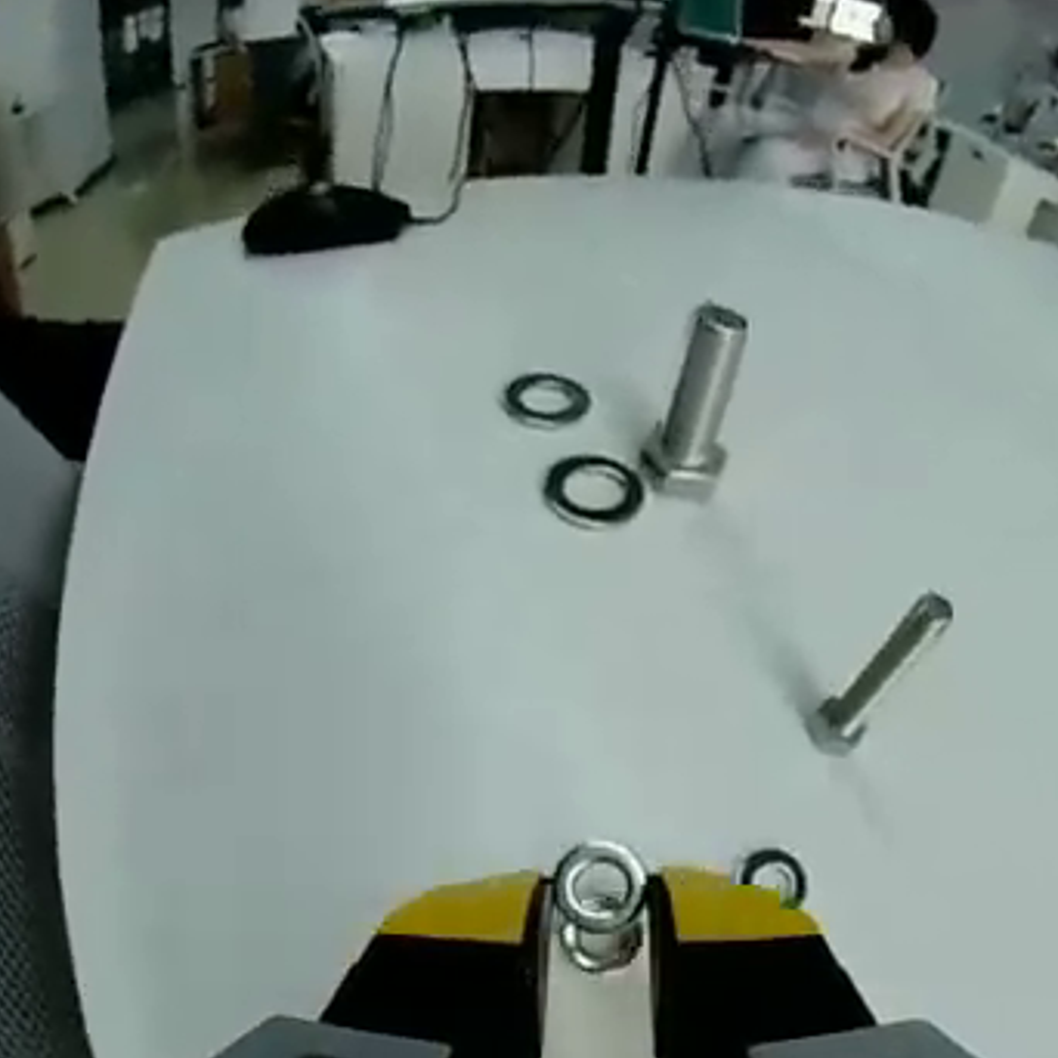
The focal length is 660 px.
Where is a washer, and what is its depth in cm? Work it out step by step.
Pixel: (589, 518)
Endpoints: (546, 491), (645, 491)
Size in the image = 645 - 546 = 99 px
True size ≈ 3.5 cm
Depth = focal length · true size / size in the image = 660 · 3.5 / 99 = 23.3 cm
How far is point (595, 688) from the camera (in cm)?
18.0
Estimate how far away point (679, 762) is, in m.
0.168
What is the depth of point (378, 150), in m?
1.478
